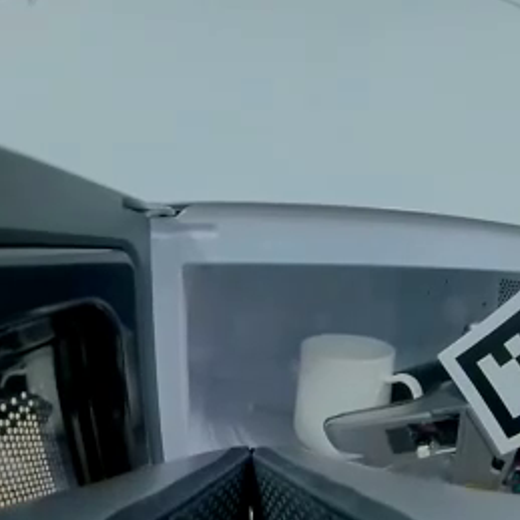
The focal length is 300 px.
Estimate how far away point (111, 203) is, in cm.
9.8
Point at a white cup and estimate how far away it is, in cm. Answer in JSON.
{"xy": [346, 372], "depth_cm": 22.4}
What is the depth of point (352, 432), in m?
0.194
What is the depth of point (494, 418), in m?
0.114
